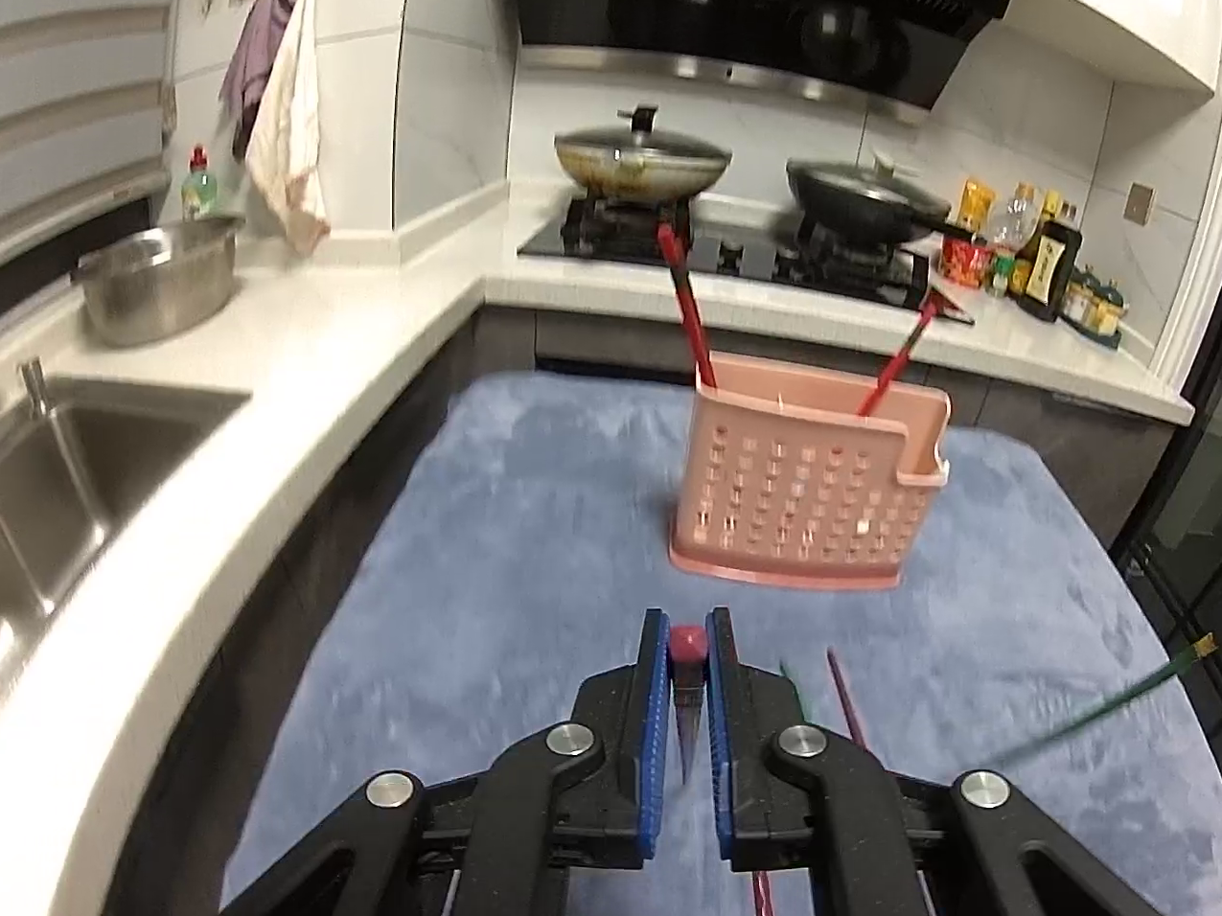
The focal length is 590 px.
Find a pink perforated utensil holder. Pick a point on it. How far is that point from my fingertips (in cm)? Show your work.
Where the fingertips would meet: pixel (686, 624), depth ≈ 13.1 cm
Pink perforated utensil holder: pixel (806, 488), depth ≈ 38.9 cm
Ahead = object depth - fingertip depth = 38.9 - 13.1 = 25.8 cm
Right of the fingertips ≈ 8.0 cm
Down from the fingertips ≈ -2.3 cm
Distance = √(ahead² + right² + down²) = √(25.8² + 8.0² + (-2.3)²) = 27.1 cm
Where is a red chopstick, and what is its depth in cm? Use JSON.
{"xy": [688, 675], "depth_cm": 11.6}
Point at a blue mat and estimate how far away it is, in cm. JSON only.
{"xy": [514, 579], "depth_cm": 40.4}
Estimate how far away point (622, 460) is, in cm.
54.0
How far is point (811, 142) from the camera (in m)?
1.166
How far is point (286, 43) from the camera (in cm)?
50.5
